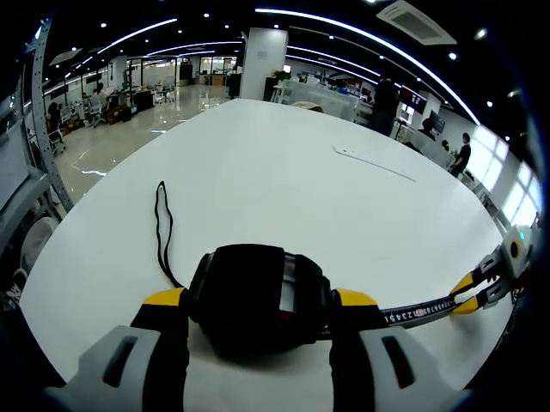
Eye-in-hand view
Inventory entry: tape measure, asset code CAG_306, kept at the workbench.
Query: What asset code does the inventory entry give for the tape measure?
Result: CAG_306
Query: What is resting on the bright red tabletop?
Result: The tabletop is white, not red.
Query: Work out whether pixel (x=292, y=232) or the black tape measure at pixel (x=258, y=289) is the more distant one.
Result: Pixel (x=292, y=232).
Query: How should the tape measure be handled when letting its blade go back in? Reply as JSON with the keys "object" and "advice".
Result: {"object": "tape measure", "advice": "Hold the body firmly, keep a grip on the end of the blade and guide it back slowly so it doesn't snap or kink."}
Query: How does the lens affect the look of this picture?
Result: The wide-angle lens bends straight lines into curves and leaves the corners dark.
